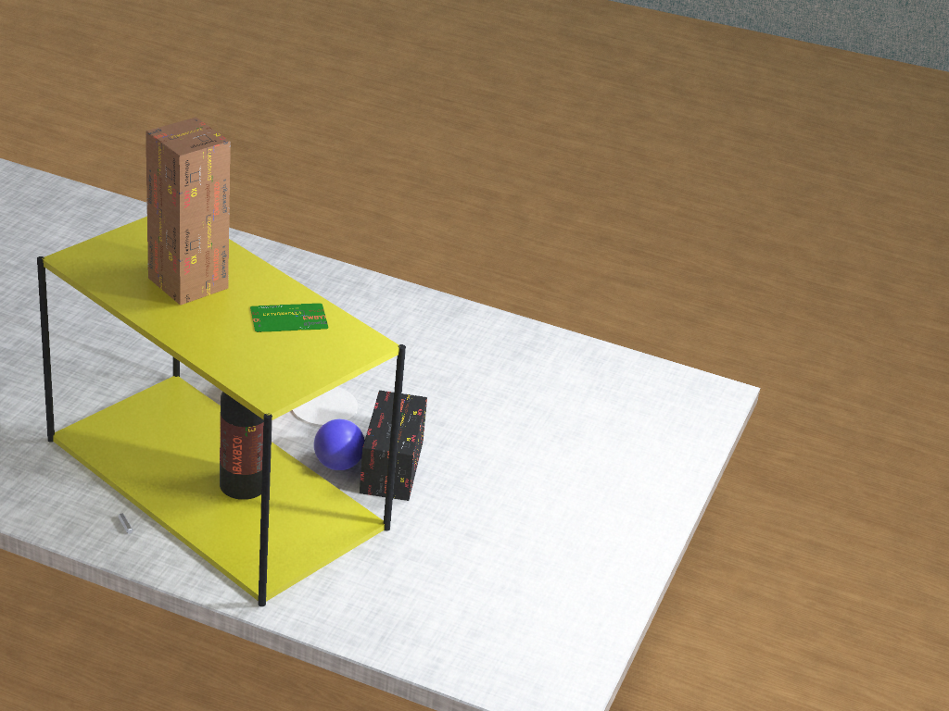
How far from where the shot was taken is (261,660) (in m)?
3.034

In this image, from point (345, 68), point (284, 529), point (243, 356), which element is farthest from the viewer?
point (345, 68)

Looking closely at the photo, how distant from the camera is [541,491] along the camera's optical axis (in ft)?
7.458

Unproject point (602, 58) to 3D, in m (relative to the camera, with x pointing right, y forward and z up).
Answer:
(0.382, 5.184, 0.883)

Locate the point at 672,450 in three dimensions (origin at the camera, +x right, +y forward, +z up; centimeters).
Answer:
(26.9, 237.1, -12.9)

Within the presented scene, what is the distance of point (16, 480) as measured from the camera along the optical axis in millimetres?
2194

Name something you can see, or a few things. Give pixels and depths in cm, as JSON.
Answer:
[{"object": "box", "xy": [188, 209], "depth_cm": 198.5}]

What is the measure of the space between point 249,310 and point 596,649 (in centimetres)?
57.0

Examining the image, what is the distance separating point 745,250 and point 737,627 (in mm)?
1373

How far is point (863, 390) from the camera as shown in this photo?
12.750ft

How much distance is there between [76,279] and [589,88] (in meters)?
3.118

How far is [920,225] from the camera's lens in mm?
4530

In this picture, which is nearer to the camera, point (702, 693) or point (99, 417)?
point (99, 417)

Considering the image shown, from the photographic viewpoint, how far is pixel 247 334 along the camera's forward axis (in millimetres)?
2015

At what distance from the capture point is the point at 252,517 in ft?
7.098

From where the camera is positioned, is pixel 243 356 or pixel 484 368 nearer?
pixel 243 356

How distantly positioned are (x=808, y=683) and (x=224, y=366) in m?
1.558

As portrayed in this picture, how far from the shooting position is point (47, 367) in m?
2.194
